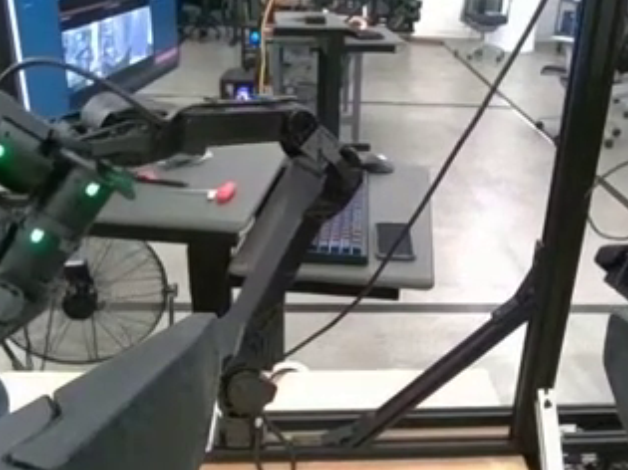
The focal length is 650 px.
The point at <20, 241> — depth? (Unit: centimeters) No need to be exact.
Looks like 54 centimeters.
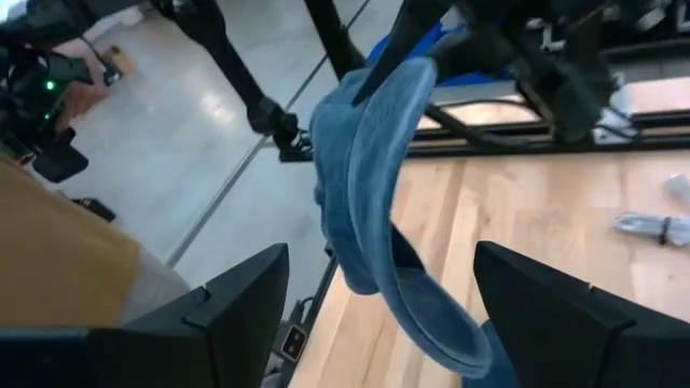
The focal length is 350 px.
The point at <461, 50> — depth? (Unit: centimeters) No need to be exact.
Looks like 18 centimeters.
